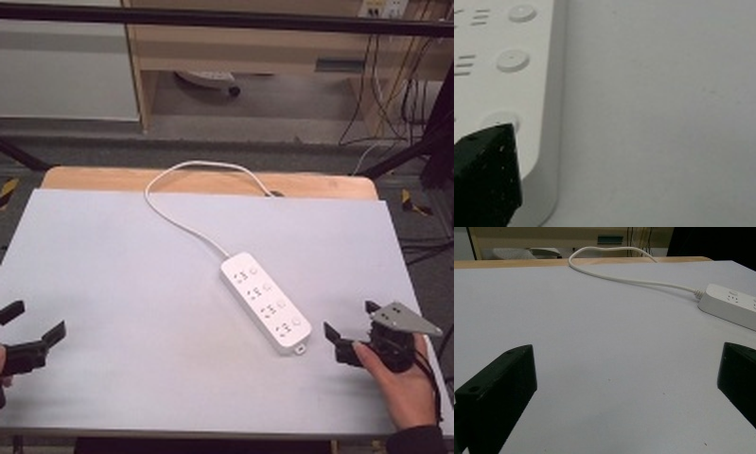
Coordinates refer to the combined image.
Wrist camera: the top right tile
- the camera and the power strip near (470, 71) less than 29 cm apart?
- Yes
- Depth estimate for point (700, 117), please. In centimeters, please. Answer in a sentence.
- The depth of point (700, 117) is 18.6 cm.
- Which of these is closer to the viewer: point (472, 88) or point (616, 30)? Answer in a sentence.
- In the comparison between point (472, 88) and point (616, 30), the closer to the camera is point (472, 88).
- Of the two, point (748, 224) and the round button near (513, 59), which one is farther back? Answer in a sentence.
- Of point (748, 224) and the round button near (513, 59), the one with the larger depth is the round button near (513, 59).
- Find the depth of point (576, 43). In centimeters, please. Answer in a sentence.
- The depth of point (576, 43) is 24.1 cm.
- Work out which of point (737, 50) and point (679, 145) is closer to the camera. Answer in a sentence.
- Checking point (737, 50) against point (679, 145), the one with less depth is point (679, 145).
- What is the true 3D distance from the round button near (513, 59) to the power strip near (470, 71)? In centimeters, please. Answer in a sentence.
- The distance from the round button near (513, 59) to the power strip near (470, 71) is 2.0 cm.
